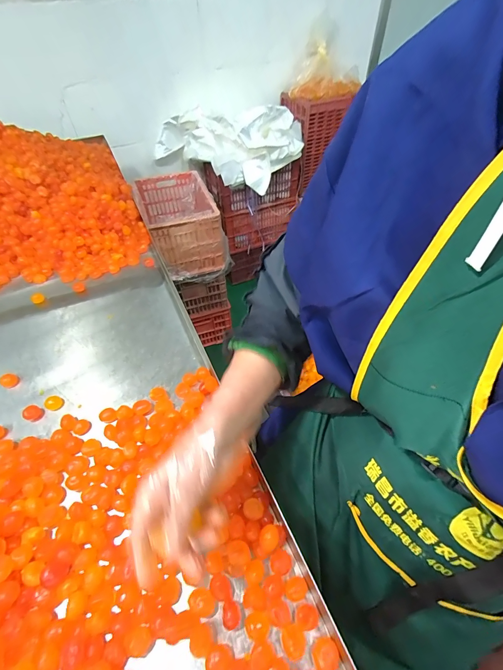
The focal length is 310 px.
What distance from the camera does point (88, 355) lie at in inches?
23.12

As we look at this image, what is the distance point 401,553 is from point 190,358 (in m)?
0.420

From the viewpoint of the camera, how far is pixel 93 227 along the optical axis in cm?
79.3

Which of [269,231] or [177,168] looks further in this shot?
[269,231]

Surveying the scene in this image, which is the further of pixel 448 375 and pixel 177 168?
pixel 177 168

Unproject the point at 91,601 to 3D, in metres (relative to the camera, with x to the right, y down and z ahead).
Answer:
(-0.177, 0.294, 0.340)

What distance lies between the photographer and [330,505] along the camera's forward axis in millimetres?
400

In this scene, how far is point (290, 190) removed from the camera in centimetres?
172.0

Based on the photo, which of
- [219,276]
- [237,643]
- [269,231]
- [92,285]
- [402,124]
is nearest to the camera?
[402,124]

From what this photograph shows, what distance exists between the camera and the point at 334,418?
424mm

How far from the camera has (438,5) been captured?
1.519 m

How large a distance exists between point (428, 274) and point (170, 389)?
0.445m

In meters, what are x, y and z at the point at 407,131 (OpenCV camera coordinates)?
(0.101, -0.132, 0.199)

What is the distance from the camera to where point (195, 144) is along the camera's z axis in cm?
149.3

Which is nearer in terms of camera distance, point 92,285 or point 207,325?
point 92,285

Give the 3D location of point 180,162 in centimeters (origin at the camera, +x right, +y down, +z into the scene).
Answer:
(-37.0, -90.7, 161.1)

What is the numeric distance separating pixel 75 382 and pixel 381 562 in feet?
1.768

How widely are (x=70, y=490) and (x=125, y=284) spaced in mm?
448

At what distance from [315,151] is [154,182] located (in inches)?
34.15

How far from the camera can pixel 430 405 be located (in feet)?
0.739

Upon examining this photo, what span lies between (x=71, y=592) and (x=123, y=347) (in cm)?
36.7

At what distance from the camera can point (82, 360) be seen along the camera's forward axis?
1.904 ft

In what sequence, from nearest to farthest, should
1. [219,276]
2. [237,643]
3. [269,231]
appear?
[237,643] → [219,276] → [269,231]
